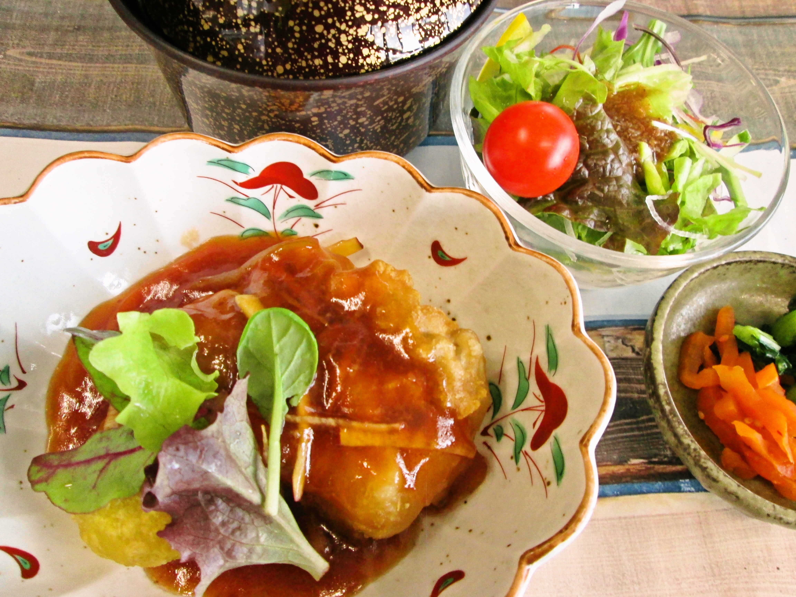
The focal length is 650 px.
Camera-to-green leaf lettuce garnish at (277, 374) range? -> ~0.156 metres
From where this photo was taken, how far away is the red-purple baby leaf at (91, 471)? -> ~0.159 metres
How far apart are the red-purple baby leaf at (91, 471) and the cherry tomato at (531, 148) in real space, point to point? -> ~0.156 metres
